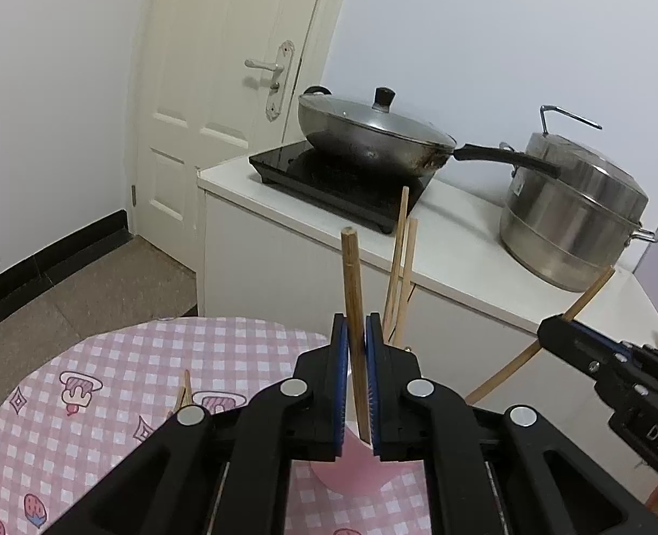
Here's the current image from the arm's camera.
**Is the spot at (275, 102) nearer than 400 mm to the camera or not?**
no

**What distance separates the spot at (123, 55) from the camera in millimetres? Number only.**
1031

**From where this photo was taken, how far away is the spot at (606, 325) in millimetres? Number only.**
427

